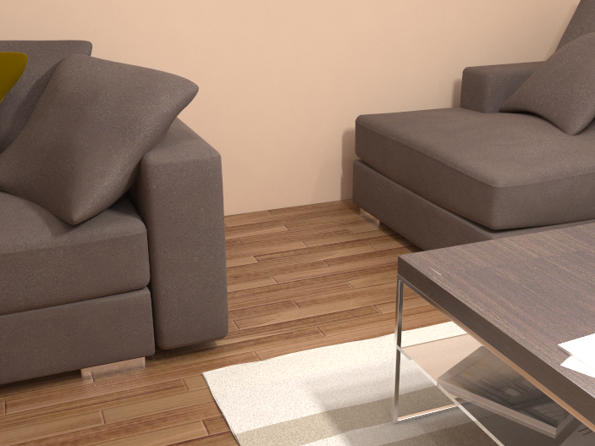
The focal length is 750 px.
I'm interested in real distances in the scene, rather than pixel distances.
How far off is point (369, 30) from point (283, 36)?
0.50m

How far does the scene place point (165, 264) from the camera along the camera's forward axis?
251cm

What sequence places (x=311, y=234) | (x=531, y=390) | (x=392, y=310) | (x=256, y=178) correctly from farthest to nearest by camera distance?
(x=256, y=178) > (x=311, y=234) > (x=392, y=310) > (x=531, y=390)

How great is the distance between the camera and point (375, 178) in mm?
3850

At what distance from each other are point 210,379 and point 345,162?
204 centimetres

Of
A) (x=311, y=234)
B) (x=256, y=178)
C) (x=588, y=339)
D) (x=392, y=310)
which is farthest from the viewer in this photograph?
(x=256, y=178)

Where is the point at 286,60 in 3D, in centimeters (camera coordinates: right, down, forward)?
(-6, -86, 397)

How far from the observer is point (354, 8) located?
4.02 m

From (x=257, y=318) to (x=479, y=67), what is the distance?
2.03 metres

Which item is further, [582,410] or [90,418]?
[90,418]

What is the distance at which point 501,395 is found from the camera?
1.95 meters

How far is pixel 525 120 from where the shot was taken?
11.8ft

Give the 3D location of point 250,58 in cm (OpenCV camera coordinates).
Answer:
(-25, -85, 390)

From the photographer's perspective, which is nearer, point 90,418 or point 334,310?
point 90,418

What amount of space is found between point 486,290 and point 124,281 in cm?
119

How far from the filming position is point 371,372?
2.59 metres

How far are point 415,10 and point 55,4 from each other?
191cm

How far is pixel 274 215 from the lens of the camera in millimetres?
4127

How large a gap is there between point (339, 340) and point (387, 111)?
187 centimetres

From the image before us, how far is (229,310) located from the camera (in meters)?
3.05

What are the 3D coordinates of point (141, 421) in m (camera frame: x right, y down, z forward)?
(-0.49, 0.62, 2.33)

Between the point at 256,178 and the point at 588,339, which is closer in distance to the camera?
the point at 588,339

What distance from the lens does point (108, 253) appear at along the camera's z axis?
2416mm
